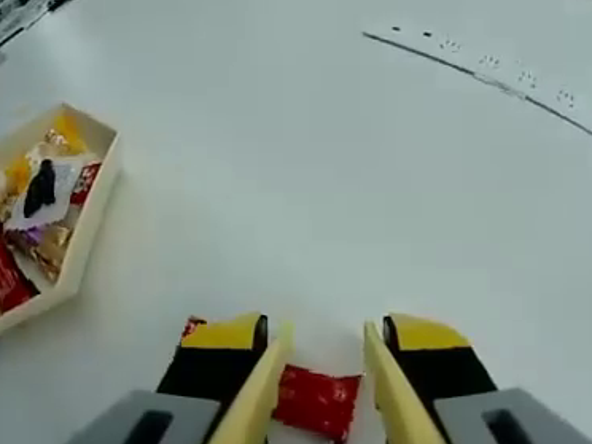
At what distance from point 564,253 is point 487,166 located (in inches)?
3.07

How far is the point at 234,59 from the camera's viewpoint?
298 millimetres

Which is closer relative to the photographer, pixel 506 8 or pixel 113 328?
pixel 113 328

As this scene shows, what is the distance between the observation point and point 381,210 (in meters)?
0.19

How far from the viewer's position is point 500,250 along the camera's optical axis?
0.16 m

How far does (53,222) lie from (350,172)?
0.647 ft

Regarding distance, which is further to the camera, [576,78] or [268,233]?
[576,78]

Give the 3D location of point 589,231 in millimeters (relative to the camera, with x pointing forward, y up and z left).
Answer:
(153, -15, -183)

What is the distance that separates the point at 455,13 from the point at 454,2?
4.4cm

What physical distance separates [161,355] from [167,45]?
345 millimetres

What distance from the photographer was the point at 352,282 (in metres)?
0.17

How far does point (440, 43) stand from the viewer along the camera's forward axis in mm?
282

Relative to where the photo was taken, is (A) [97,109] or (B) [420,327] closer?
(B) [420,327]

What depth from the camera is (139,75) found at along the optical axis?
31.0 cm

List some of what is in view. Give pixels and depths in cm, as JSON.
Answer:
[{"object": "hexagonal wooden tray", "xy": [96, 218], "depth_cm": 19.0}, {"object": "long power strip", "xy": [502, 80], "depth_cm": 24.0}, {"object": "small red snack packet", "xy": [315, 401], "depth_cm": 12.8}, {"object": "white table", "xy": [382, 151], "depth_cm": 21.0}]

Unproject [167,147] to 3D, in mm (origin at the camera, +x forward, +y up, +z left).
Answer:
(237, 53, 98)

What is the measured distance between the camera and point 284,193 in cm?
20.1

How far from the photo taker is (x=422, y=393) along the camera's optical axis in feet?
0.23
